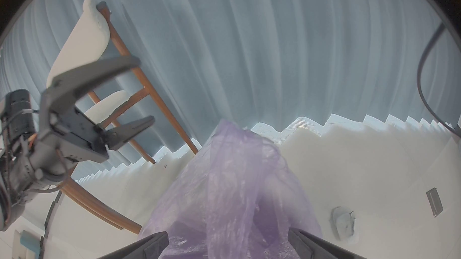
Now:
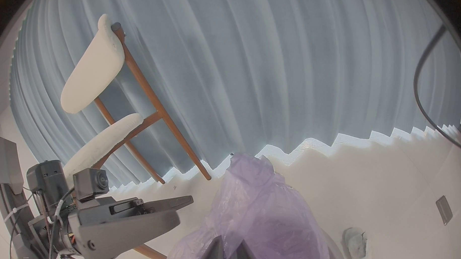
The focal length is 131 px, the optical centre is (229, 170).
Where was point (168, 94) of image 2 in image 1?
[155, 69]
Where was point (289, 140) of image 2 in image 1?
[281, 118]
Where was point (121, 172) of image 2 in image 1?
[111, 154]
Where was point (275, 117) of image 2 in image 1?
[267, 94]
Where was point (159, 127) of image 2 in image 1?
[146, 104]
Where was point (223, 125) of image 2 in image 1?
[213, 101]
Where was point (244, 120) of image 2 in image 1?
[234, 96]
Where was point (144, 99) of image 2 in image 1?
[131, 76]
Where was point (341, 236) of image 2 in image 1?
[329, 214]
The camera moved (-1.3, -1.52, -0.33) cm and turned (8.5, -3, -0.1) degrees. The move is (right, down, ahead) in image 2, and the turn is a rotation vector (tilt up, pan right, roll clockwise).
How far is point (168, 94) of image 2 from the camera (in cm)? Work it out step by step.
Same point in image 1: (155, 69)
Lens distortion: too large to triangulate
Depth by eye ≈ 42.4 cm
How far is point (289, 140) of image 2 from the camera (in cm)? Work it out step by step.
Same point in image 1: (281, 118)
Lens distortion: small
Corrected for the turn = (281, 118) rotated by (-8.5, 3, 0.1) degrees = (287, 139)
Disparity in x = 287 − 289 = -2 px, too small to triangulate
Depth by eye ≈ 52.7 cm
